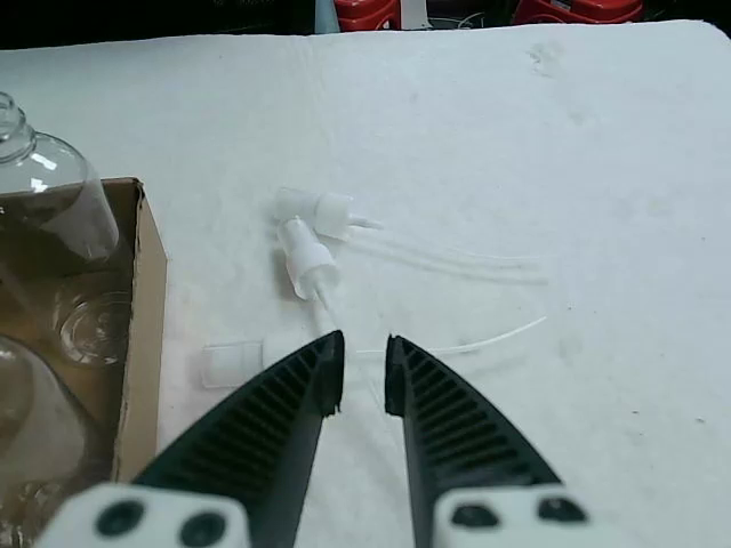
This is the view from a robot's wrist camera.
(1) What distance separates the spot at pixel (596,314) from the camera?
(A) 25.4 cm (B) 51.9 cm
Solution: (A)
(2) What distance separates the spot at pixel (77,81) from the camera?
(A) 11.0 cm (B) 19.6 cm (C) 34.9 cm
Solution: (C)
(3) What distance separates the spot at pixel (364,498) from the camera?
(A) 19.2 cm (B) 10.3 cm
Solution: (A)
(4) What distance separates the spot at pixel (163,389) from the camera?
(A) 21.3 cm (B) 44.7 cm
Solution: (A)
(5) What distance separates the spot at pixel (126,462) from the camera?
(A) 65.3 cm (B) 40.4 cm (C) 15.4 cm (D) 25.0 cm
Solution: (C)
(6) What distance separates the spot at pixel (209,110) from the camera?
(A) 49.0 cm (B) 33.8 cm
Solution: (B)
(7) the depth at the spot at pixel (87,77)?
(A) 166.0 cm (B) 76.5 cm (C) 35.3 cm
Solution: (C)
(8) The spot at pixel (209,110) is how far from the spot at pixel (163,389)?
(A) 39.8 cm (B) 79.0 cm (C) 10.1 cm (D) 20.0 cm
Solution: (D)
